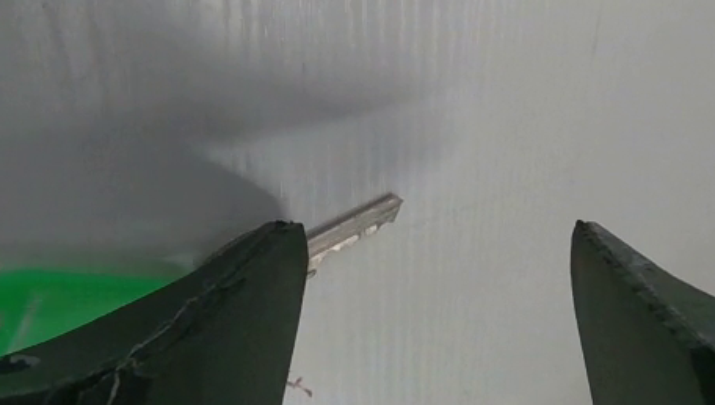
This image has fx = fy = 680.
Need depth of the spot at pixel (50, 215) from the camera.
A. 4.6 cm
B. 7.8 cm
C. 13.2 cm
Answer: C.
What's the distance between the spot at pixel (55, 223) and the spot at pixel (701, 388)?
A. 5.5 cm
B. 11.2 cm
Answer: B.
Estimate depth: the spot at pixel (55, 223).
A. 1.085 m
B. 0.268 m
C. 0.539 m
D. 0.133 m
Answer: D.
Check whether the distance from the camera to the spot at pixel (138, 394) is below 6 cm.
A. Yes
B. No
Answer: B.
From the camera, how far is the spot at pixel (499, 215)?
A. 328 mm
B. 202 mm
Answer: B.
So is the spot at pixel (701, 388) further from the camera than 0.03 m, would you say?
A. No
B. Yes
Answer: B.
